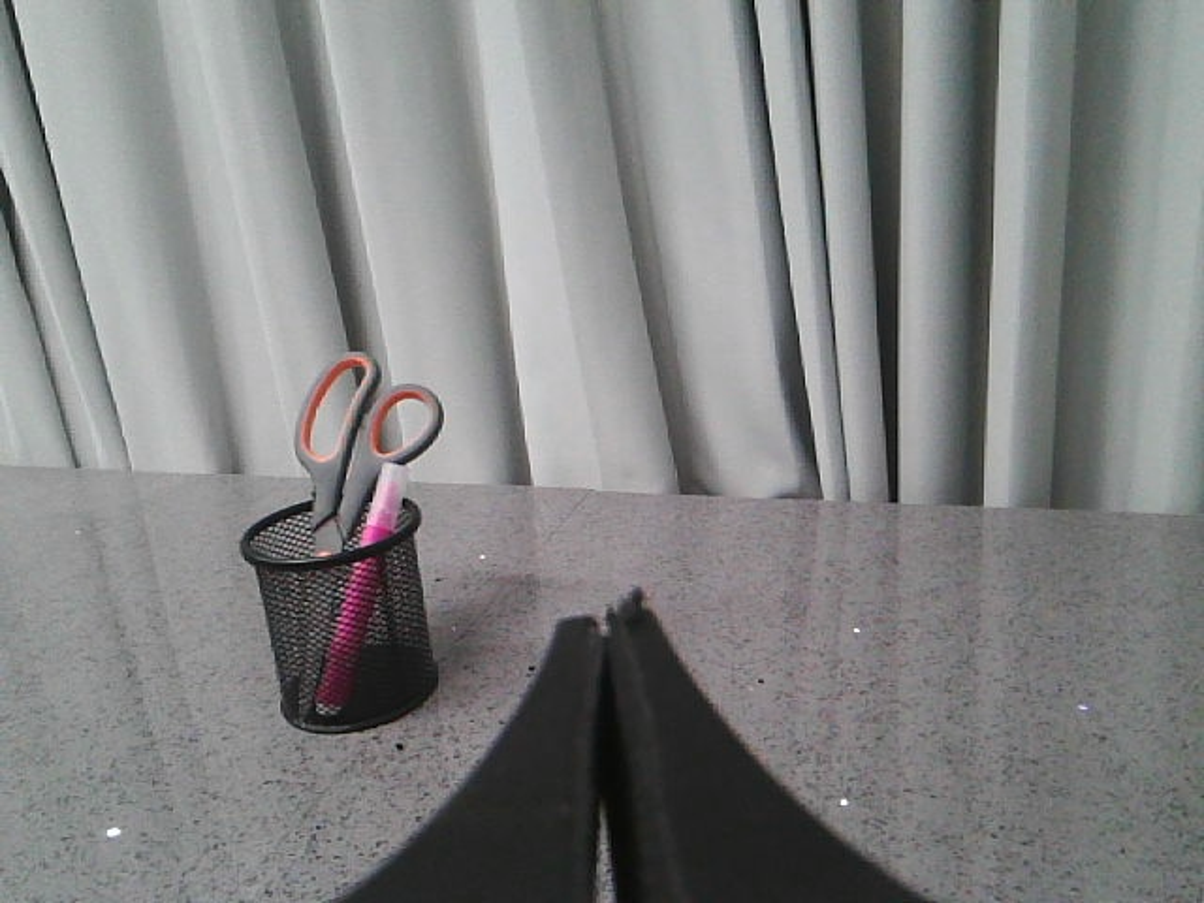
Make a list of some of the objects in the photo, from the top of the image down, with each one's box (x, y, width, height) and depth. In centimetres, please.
- gray curtain: [0, 0, 1204, 512]; 66.6 cm
- gray scissors: [295, 352, 149, 203]; 50.6 cm
- pink marker: [316, 463, 92, 254]; 45.8 cm
- black mesh pen holder: [241, 500, 197, 234]; 46.0 cm

